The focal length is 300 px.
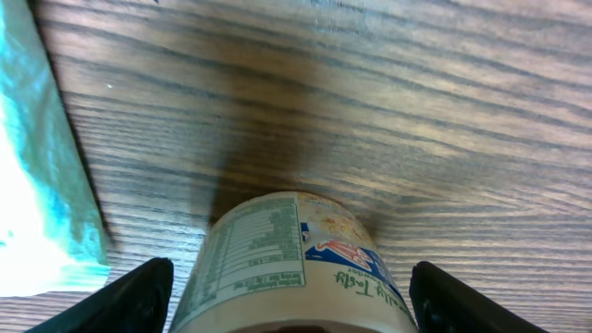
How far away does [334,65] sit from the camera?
0.311ft

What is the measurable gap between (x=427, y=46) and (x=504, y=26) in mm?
25

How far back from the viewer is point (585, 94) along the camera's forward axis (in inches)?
4.07

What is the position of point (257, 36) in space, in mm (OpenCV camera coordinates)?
(-11, -39, 90)

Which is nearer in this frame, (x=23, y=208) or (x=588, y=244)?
(x=23, y=208)

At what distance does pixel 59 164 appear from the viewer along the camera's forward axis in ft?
0.297

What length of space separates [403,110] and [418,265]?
0.050 metres

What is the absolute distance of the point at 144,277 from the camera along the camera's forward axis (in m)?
0.079

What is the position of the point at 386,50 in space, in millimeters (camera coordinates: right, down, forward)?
(29, -36, 94)

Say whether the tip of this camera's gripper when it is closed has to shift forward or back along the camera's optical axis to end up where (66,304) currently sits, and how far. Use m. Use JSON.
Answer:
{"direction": "forward", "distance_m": 0.027}

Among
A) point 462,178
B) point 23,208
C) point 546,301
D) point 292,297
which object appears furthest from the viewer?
point 546,301

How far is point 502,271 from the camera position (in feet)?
0.423

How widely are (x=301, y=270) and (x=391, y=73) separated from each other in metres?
0.067

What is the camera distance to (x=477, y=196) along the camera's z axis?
0.377 ft

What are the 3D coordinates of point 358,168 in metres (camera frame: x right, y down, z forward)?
(0.023, 0.001, 0.108)

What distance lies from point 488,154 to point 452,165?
1.4 cm

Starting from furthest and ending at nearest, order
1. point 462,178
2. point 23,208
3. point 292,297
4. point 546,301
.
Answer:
1. point 546,301
2. point 462,178
3. point 23,208
4. point 292,297

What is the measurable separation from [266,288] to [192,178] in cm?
5.4

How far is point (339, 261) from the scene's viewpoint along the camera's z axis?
0.076 metres

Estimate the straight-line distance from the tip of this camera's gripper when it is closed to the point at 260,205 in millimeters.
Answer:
24

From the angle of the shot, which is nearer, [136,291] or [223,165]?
[136,291]

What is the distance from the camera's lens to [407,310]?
0.255ft

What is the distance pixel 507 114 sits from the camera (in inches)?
4.09

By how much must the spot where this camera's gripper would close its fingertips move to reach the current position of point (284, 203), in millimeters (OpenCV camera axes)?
(-3, -22, 4)

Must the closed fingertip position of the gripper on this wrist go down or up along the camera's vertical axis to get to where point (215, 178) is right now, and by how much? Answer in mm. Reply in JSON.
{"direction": "up", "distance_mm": 30}

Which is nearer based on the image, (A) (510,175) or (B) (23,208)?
(B) (23,208)
